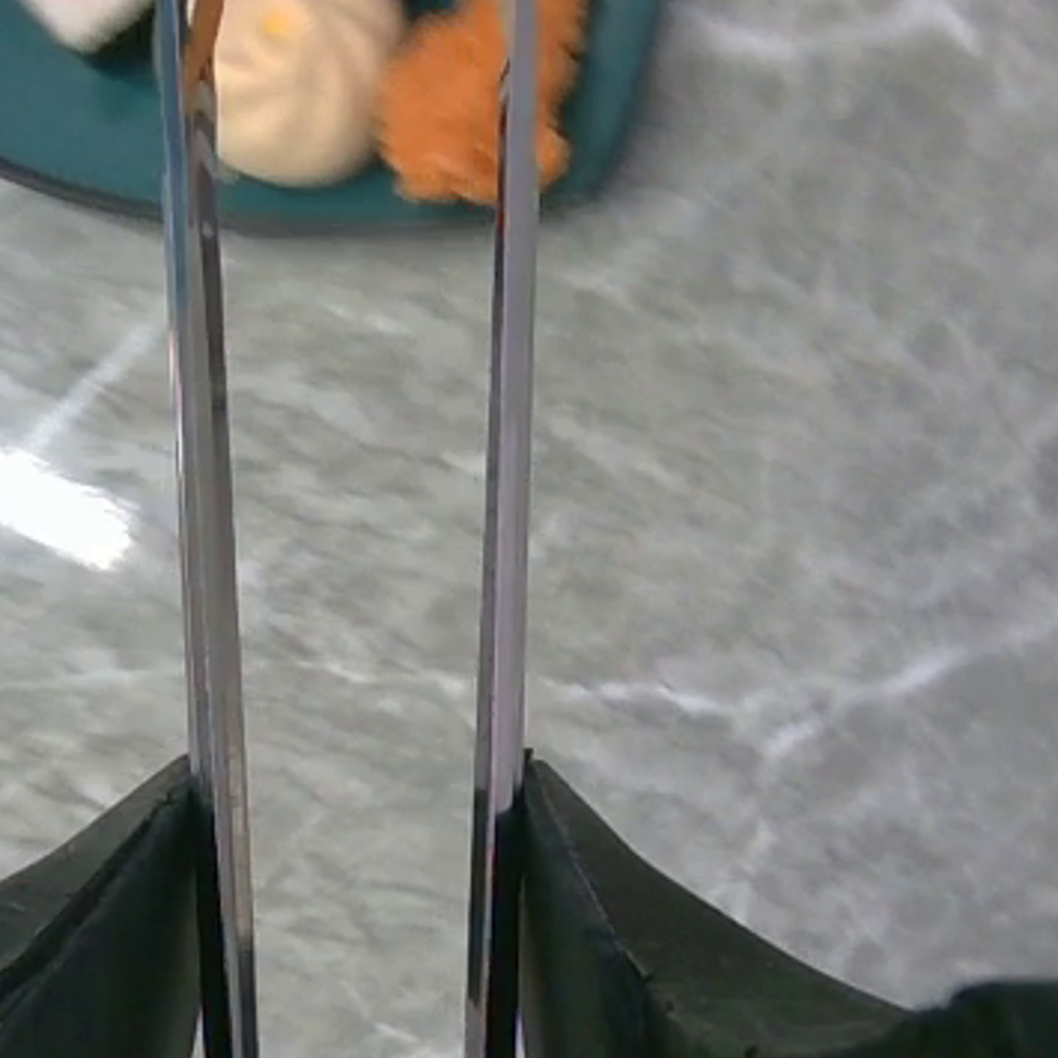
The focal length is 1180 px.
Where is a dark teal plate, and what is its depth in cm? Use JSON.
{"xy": [64, 120], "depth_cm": 30.0}
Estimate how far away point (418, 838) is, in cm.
36.9
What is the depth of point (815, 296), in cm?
31.5
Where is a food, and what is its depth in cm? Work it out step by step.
Location: (314, 22)
Opposite edges: (219, 42), (383, 71)
Size in the image = sqrt((383 - 219)**2 + (71 - 42)**2) = 167 px
True size ~ 3.8 cm
Distance from the camera = focal length * true size / size in the image = 1180 * 3.8 / 167 = 26.9 cm
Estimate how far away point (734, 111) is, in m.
0.304
